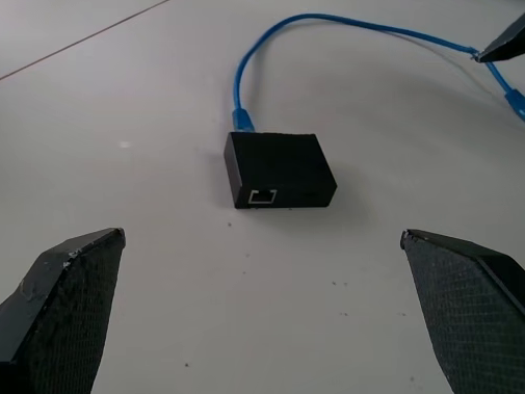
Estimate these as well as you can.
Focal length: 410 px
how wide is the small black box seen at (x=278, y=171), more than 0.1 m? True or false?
False.
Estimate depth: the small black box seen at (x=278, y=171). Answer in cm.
About 21.5 cm.
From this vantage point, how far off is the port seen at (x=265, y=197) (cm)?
Approximately 21.1 cm.
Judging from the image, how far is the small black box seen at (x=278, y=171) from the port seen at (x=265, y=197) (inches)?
0.6 in or so.
